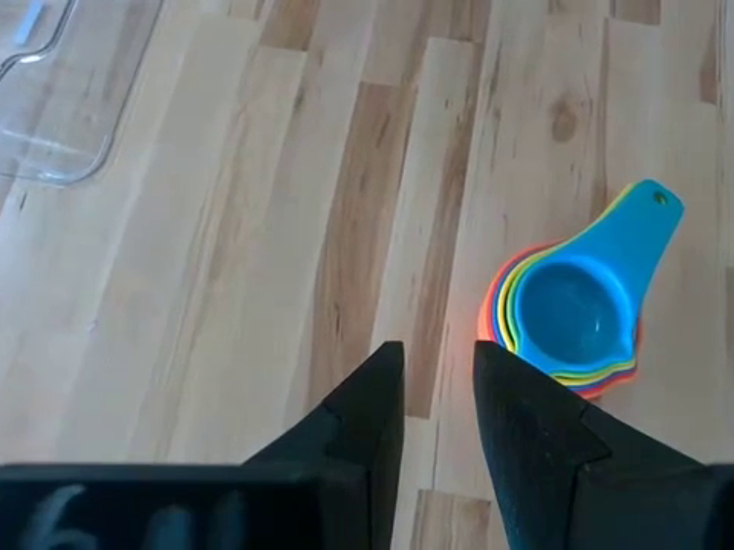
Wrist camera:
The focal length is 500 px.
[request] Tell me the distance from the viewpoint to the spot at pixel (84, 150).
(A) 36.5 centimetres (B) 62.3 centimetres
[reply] (A)
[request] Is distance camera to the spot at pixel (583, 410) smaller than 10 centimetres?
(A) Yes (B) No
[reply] (A)
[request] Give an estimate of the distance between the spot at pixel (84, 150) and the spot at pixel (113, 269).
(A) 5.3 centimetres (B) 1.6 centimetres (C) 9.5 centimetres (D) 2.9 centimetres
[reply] (C)
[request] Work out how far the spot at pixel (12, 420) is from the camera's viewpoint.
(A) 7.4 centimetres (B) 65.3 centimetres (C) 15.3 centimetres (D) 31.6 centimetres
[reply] (D)
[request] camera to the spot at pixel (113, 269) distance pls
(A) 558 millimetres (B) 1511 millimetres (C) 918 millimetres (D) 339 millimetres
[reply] (D)
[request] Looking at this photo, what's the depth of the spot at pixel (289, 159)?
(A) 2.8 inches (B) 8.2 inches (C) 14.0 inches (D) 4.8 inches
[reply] (C)
